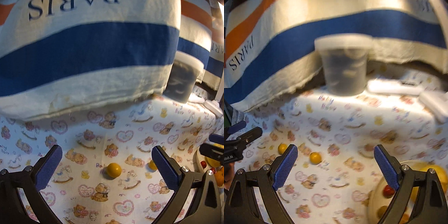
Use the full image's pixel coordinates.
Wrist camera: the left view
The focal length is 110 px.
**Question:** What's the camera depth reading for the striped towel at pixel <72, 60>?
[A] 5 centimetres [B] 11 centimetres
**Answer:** [B]

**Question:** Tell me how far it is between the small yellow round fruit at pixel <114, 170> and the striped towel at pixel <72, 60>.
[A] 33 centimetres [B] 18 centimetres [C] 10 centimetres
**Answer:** [B]

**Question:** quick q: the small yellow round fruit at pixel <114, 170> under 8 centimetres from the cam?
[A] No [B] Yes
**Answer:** [A]

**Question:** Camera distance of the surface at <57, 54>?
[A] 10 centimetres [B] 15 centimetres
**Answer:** [A]

